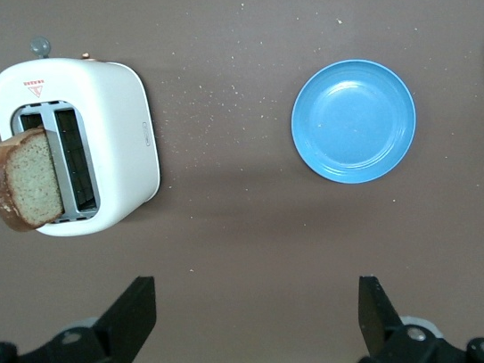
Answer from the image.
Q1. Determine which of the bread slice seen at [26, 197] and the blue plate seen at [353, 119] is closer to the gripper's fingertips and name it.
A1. bread slice

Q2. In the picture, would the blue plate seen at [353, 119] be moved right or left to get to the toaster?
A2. left

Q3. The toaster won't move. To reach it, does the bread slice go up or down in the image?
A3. up

